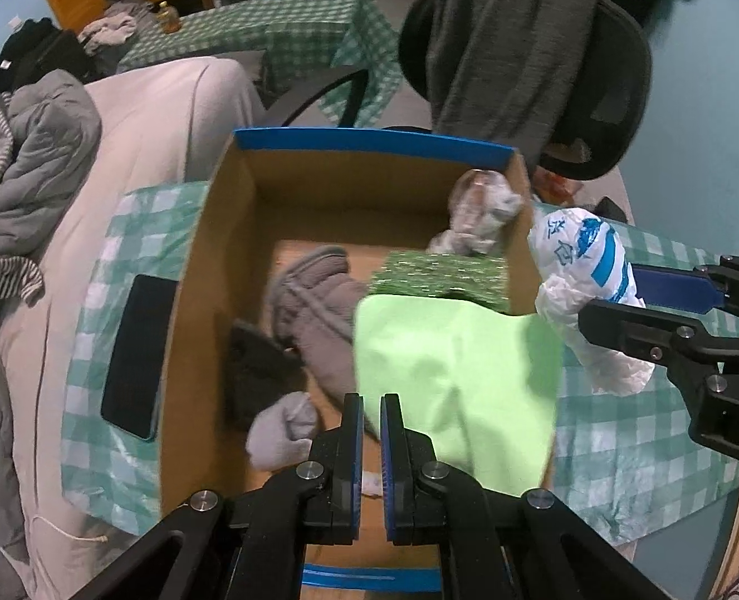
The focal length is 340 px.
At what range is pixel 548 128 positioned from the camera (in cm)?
49.0

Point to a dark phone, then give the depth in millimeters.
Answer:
(138, 350), 279 millimeters

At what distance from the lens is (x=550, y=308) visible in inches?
5.16

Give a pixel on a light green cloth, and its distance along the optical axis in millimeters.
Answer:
(453,374), 202 millimeters

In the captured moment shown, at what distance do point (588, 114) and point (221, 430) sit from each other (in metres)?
0.68

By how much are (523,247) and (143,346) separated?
345mm

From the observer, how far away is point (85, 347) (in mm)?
274

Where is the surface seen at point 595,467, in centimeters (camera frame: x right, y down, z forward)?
(22.9, 16.6, 25.8)

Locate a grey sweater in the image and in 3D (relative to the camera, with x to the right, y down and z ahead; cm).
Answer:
(508, 39), at (23.0, -43.8, 41.1)

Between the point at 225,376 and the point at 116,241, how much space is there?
9.40 inches

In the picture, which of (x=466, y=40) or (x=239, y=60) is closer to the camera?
(x=466, y=40)

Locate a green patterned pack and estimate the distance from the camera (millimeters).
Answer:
[441,273], 256 millimeters

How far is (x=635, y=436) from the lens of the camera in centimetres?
26.7

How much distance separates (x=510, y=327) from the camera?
195mm

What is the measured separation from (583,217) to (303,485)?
13.7 centimetres

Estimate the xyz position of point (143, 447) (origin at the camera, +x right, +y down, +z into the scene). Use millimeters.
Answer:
(-217, 139, 252)

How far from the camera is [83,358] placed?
0.27 metres

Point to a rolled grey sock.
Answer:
(282, 432)

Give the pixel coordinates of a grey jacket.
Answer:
(35, 161)

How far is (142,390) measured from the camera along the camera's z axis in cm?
26.7

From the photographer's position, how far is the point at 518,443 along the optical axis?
169 millimetres

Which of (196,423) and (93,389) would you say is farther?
(93,389)

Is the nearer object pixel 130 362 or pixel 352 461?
pixel 352 461
